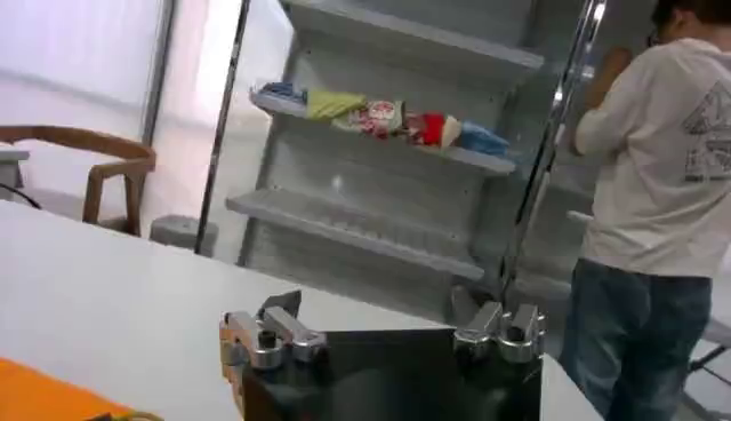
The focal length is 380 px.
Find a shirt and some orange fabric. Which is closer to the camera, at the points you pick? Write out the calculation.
Shirt: pixel (658, 232), depth ≈ 93.3 cm
Orange fabric: pixel (39, 398), depth ≈ 23.7 cm
Compare the depths: 23.7 < 93.3
Closer to the camera: orange fabric
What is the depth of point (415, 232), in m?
1.511
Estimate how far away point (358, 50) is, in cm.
152.2
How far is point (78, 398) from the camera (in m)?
0.242
